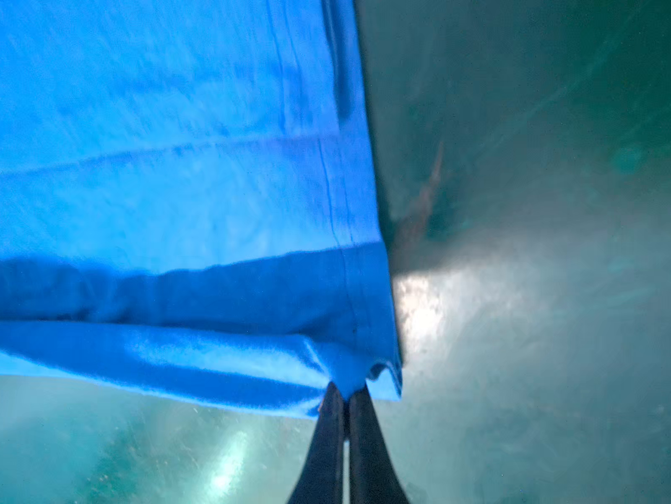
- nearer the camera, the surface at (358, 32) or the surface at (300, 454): The surface at (358, 32).
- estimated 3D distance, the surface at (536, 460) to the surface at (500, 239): 10.6 centimeters.
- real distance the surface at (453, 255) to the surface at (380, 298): 3.3 centimeters.
